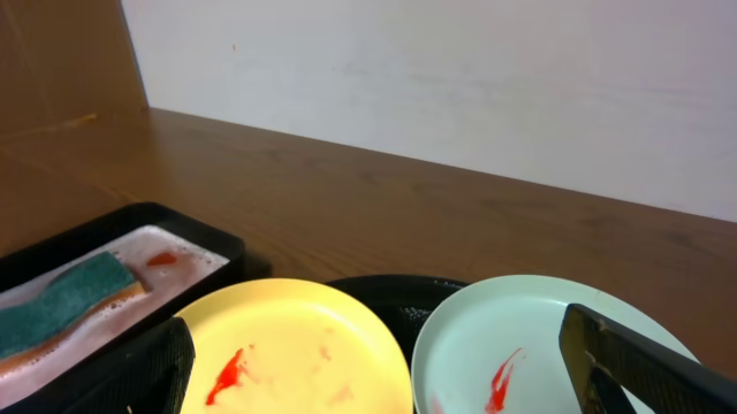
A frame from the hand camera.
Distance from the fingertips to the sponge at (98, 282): 336 mm.
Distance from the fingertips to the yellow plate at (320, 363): 202 mm.
